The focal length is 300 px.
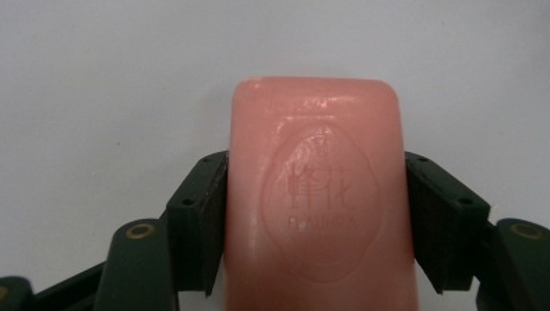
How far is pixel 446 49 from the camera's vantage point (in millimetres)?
126

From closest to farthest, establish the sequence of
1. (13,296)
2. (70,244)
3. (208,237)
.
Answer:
(13,296) < (208,237) < (70,244)

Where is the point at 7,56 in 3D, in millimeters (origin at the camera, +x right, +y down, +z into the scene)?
(-107, -40, 123)

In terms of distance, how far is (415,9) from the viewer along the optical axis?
0.131m

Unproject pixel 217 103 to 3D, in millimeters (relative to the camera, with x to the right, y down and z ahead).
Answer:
(-23, -20, 119)

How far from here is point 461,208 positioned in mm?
66

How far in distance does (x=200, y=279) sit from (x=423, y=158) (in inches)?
2.75

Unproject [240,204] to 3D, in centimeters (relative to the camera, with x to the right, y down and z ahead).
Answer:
(-0.9, 1.3, 7.9)

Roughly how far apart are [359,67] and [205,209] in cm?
8.8

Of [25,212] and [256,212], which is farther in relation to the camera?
[25,212]

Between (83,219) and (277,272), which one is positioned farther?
(83,219)

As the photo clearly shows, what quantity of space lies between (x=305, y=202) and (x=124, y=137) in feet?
0.252

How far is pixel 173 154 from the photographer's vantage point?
0.372 feet

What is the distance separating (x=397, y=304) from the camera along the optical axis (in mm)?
74

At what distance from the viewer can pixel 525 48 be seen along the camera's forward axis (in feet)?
0.418

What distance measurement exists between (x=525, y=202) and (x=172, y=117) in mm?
137

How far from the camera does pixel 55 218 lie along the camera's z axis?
0.351 ft

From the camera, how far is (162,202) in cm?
10.9

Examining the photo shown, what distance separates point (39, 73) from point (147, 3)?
0.051 m

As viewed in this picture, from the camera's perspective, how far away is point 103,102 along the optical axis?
0.118m

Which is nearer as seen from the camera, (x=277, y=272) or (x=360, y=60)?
(x=277, y=272)

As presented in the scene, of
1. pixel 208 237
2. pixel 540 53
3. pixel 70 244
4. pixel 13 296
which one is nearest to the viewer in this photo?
pixel 13 296
